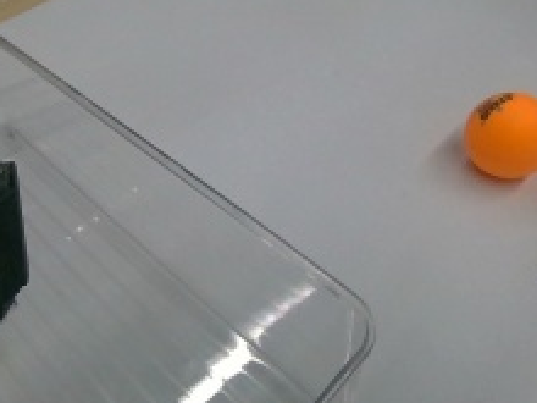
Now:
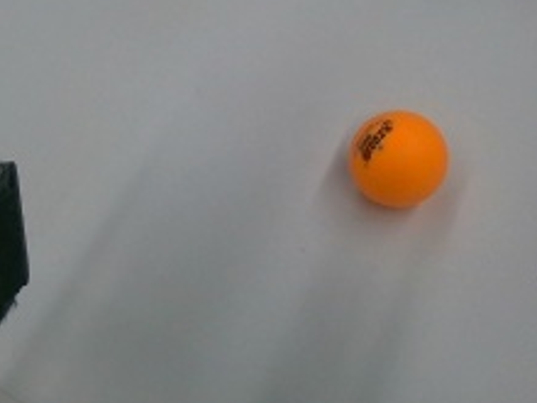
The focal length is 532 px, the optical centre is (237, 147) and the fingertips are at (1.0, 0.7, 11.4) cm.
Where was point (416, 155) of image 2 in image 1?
[528, 127]
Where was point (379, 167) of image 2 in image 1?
[492, 129]
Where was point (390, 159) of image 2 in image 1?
[503, 125]
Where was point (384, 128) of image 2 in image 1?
[505, 97]
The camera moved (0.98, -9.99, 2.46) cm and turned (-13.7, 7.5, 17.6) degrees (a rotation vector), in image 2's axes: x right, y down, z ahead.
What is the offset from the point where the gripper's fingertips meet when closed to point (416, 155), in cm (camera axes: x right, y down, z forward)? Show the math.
Same point in image 1: (528, 127)
Lens distortion: small
With the camera's turn undone = (528, 127) rotated by (13.7, -7.5, -17.6) degrees = (419, -75)
Disparity in y = -75 - 155 = -230 px
Pixels from centre = -75 - 147 = -222 px
Depth = (focal length * move down - pixels from centre * move ahead) / disparity = (532 * (-9.99) - (-222) * 2.46) / (-230) = (-5314.68 - (-546.12)) / (-230) = -4768.56 / (-230) = 20.7 cm
Right of the camera = (x - centre x) * depth / focal length = (416 - 237) * 20.7 / 532 = 7.0 cm
Down from the camera = (y - centre y) * depth / focal length = (155 - 147) * 20.7 / 532 = 0.3 cm
Offset = (right, down, depth) - fingertips = (7.0, 0.3, 20.7) - (1.0, 0.7, 11.4) = (6.0, -0.4, 9.3) cm
Between the fingers? no
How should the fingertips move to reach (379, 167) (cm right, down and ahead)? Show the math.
Same point in image 1: (492, 129)
Lens distortion: small
With the camera's turn undone = (492, 129) rotated by (13.7, -7.5, -17.6) degrees = (386, -63)
Disparity in y = -63 - 167 = -230 px
Pixels from centre = -63 - 147 = -210 px
Depth = (focal length * move down - pixels from centre * move ahead) / disparity = (532 * (-9.99) - (-210) * 2.46) / (-230) = (-5314.68 - (-516.6)) / (-230) = -4798.08 / (-230) = 20.9 cm
Right of the camera = (x - centre x) * depth / focal length = (379 - 237) * 20.9 / 532 = 5.6 cm
Down from the camera = (y - centre y) * depth / focal length = (167 - 147) * 20.9 / 532 = 0.8 cm
Offset = (right, down, depth) - fingertips = (5.6, 0.8, 20.9) - (1.0, 0.7, 11.4) = (4.6, 0.1, 9.5) cm
Between the fingers? no
